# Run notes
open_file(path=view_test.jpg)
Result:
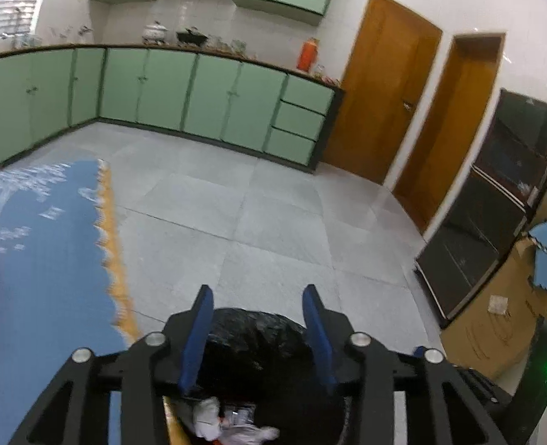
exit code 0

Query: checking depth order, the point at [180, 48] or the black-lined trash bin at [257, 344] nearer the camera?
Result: the black-lined trash bin at [257, 344]
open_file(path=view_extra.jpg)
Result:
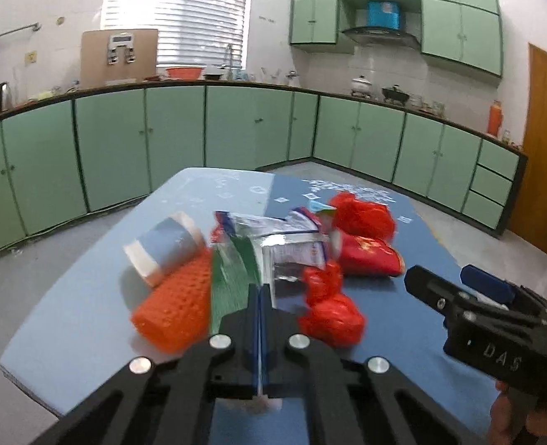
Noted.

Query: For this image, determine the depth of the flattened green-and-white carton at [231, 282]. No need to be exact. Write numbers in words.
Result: sixteen centimetres
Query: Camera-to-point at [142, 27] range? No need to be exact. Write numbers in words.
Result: one hundred thirty-six centimetres
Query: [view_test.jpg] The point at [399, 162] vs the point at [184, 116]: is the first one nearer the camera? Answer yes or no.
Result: no
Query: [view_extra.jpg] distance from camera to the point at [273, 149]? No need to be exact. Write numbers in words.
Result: two hundred twenty-five centimetres
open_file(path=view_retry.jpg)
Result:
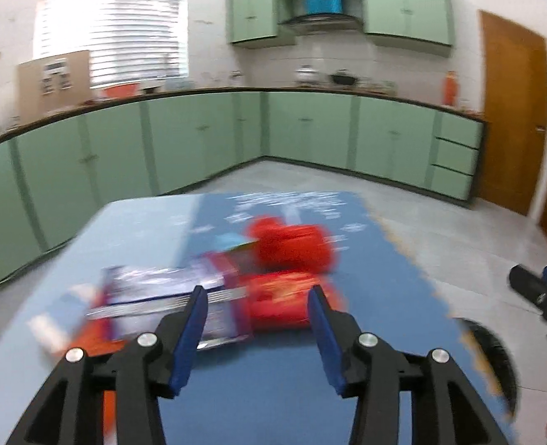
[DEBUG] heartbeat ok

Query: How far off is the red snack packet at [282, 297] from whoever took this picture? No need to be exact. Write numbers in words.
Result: twenty-one centimetres
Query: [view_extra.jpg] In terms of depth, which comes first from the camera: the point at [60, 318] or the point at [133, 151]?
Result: the point at [60, 318]
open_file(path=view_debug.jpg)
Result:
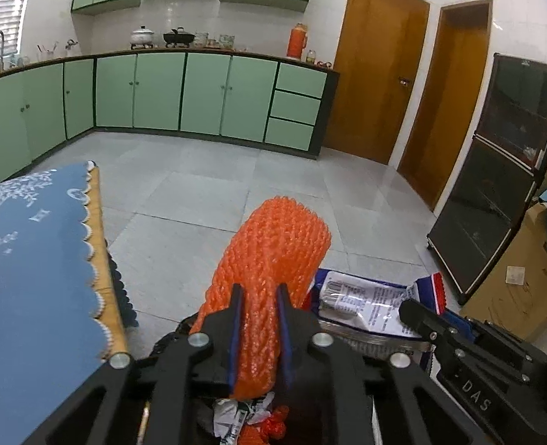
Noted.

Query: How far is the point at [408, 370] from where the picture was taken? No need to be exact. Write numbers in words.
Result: six centimetres
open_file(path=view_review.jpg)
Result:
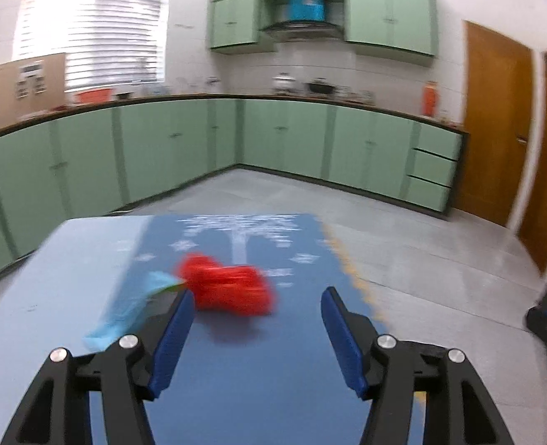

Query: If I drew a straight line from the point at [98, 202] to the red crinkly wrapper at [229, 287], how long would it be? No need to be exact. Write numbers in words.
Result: one hundred fifty-seven centimetres
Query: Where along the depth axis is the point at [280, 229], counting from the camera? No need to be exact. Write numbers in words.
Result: forty-five centimetres
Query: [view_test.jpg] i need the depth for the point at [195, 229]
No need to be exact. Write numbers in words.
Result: one hundred nine centimetres
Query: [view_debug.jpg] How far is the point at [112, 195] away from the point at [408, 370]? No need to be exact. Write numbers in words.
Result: one hundred forty centimetres
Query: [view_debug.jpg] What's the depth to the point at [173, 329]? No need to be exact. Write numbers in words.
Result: sixty-five centimetres
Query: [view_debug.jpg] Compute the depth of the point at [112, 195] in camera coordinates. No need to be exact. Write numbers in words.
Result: one hundred thirteen centimetres
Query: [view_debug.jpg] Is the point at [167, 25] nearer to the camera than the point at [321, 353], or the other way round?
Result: the point at [321, 353]
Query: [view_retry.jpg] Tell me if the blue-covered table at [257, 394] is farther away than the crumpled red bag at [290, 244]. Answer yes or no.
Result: no
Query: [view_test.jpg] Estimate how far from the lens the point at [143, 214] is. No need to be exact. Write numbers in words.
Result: one hundred six centimetres
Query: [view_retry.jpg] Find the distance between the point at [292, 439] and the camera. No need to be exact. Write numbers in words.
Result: thirteen centimetres
